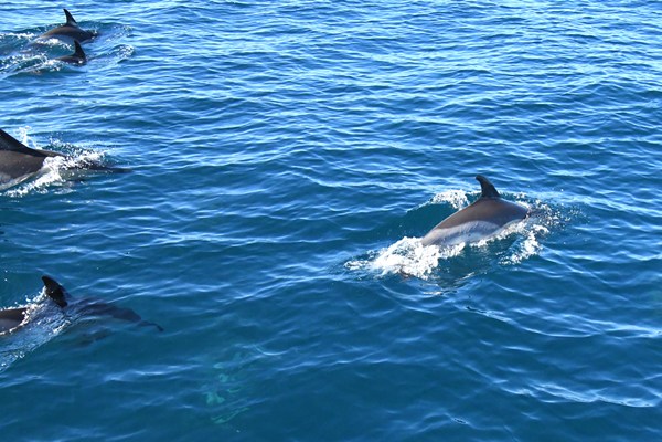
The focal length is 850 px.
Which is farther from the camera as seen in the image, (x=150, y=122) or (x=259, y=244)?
(x=150, y=122)

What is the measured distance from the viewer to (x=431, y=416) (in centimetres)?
1484

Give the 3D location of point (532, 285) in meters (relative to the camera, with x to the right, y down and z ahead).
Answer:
(4.54, 1.46, 19.12)

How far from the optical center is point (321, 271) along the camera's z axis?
64.3ft

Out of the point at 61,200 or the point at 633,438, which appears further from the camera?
the point at 61,200

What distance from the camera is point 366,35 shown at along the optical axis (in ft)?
126

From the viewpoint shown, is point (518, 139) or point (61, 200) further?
point (518, 139)

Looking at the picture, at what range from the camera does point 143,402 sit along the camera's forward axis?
15.1m

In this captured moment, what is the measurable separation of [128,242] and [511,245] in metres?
9.43

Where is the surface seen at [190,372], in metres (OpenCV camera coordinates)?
(-2.65, 2.86, 15.95)

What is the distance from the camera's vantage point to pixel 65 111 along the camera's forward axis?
29203 millimetres

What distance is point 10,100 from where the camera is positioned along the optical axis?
3025 cm

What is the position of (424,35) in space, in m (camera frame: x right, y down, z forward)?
(4.24, -8.40, 38.50)

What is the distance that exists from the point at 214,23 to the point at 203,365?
27.3 metres

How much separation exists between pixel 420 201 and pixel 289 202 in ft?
11.7

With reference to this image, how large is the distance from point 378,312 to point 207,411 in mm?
4614

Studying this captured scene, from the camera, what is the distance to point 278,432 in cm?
1445

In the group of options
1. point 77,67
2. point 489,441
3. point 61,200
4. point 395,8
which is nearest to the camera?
point 489,441

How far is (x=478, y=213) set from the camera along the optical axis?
2058cm

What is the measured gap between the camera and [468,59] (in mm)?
35062

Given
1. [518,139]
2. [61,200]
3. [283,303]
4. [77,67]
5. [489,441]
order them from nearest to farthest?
[489,441], [283,303], [61,200], [518,139], [77,67]

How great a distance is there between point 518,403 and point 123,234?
36.1 feet

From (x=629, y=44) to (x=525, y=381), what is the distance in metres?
25.5
